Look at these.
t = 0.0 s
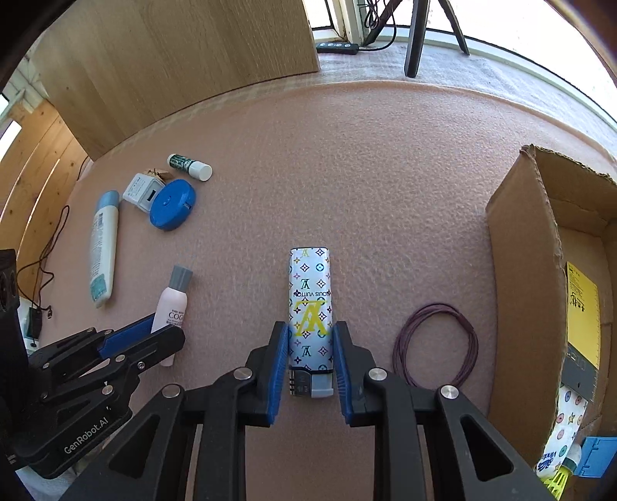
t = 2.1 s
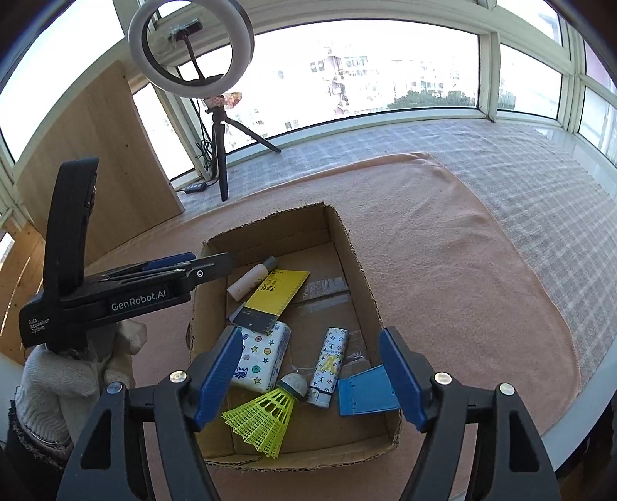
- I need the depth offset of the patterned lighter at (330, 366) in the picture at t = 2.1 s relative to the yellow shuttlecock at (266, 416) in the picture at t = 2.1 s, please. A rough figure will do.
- 4 centimetres farther.
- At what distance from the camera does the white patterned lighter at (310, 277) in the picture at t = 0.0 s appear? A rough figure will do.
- 13 centimetres.
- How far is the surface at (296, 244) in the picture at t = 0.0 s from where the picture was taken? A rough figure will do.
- Looks like 15 centimetres.
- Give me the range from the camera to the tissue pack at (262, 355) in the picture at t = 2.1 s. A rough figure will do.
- Close to 21 centimetres.
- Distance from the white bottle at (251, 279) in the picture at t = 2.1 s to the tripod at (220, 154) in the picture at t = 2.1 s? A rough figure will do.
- It's about 30 centimetres.
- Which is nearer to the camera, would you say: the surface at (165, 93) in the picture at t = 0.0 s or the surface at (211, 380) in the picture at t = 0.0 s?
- The nearer one is the surface at (211, 380) in the picture at t = 0.0 s.
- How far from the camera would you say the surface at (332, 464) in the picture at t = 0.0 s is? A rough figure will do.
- Somewhere near 10 centimetres.
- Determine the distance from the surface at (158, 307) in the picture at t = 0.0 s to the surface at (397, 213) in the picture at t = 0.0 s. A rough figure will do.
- My estimate is 17 centimetres.
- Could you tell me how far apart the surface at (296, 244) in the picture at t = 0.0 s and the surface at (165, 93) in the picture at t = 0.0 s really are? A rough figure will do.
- Somewhere around 35 centimetres.
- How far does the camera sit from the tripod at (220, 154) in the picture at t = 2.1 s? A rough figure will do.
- 41 centimetres.
